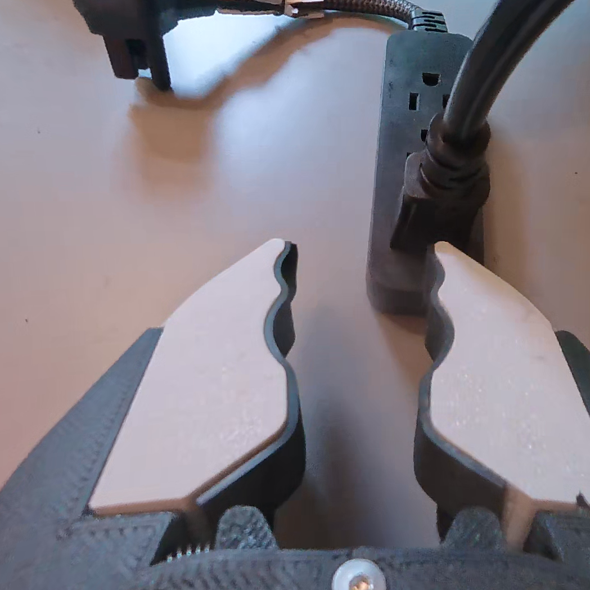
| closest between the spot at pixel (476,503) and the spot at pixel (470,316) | The spot at pixel (476,503) |
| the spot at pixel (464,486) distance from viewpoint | 7 centimetres |
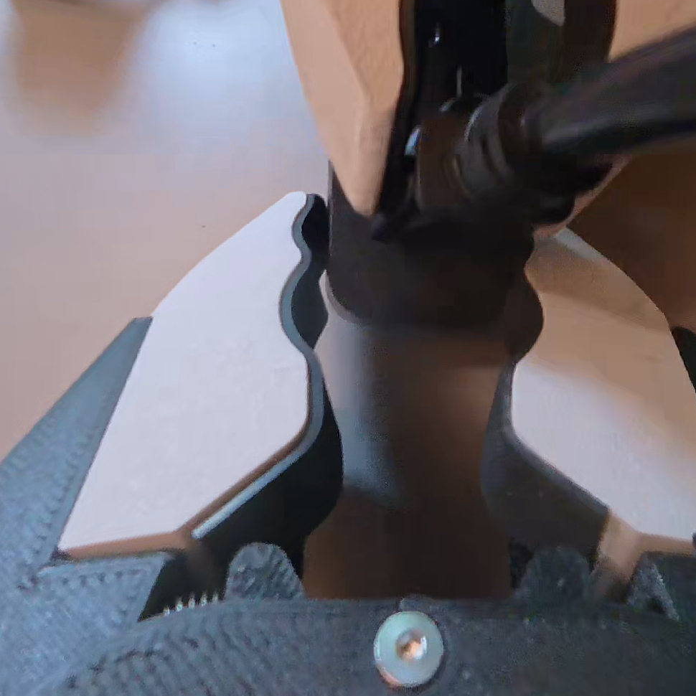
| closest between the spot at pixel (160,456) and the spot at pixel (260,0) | The spot at pixel (160,456) |
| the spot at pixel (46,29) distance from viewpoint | 18 centimetres |
